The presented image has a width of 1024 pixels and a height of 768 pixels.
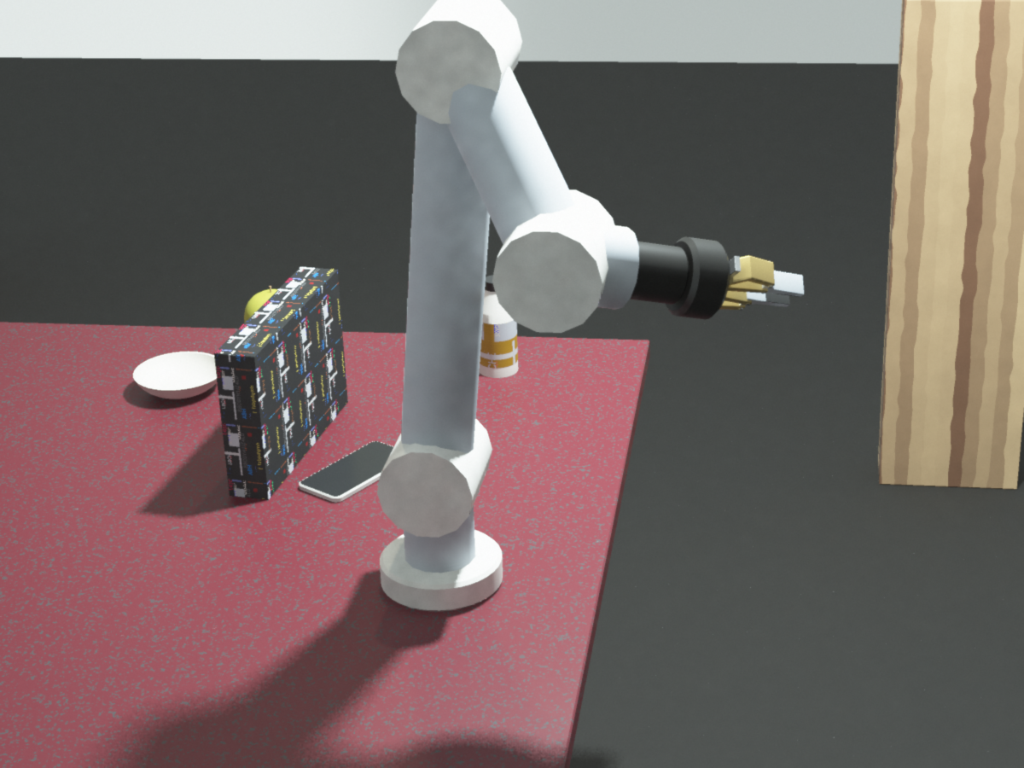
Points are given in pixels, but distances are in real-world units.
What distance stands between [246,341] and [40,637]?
1.466 feet

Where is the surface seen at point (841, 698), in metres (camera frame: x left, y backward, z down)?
(-0.579, -3.411, 0.552)

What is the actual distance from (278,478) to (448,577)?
0.367 meters

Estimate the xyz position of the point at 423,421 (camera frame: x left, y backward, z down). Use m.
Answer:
(0.095, -2.096, 0.041)

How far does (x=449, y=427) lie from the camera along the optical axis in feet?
6.884

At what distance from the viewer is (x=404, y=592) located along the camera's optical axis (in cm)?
216.6

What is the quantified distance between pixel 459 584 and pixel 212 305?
3.088 m

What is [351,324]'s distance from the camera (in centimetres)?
497.9

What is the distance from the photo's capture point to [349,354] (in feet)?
9.204

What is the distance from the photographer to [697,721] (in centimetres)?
336.3

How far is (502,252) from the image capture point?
6.055 ft

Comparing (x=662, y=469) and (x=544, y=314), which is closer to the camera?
(x=544, y=314)

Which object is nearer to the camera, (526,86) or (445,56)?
(445,56)

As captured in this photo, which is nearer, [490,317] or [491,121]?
[491,121]

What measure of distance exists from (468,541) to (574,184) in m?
3.796

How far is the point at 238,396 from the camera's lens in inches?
92.97

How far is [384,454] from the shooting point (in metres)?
2.499
